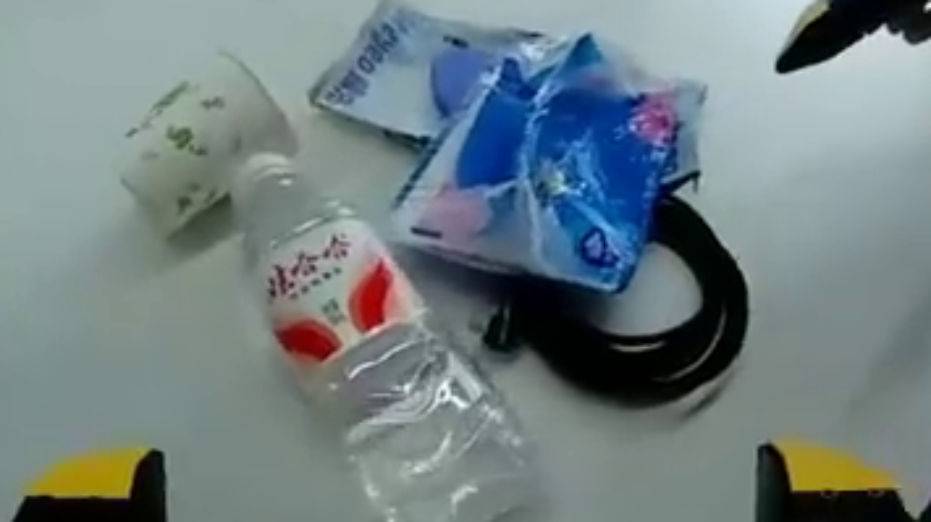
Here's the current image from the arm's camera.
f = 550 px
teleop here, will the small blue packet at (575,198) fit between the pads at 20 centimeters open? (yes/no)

yes

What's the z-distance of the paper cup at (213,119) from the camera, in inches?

Around 9.2 inches.

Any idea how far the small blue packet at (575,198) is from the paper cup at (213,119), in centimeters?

My estimate is 16.7 centimeters.

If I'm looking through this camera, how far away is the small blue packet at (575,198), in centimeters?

Maybe 23.5 centimeters.

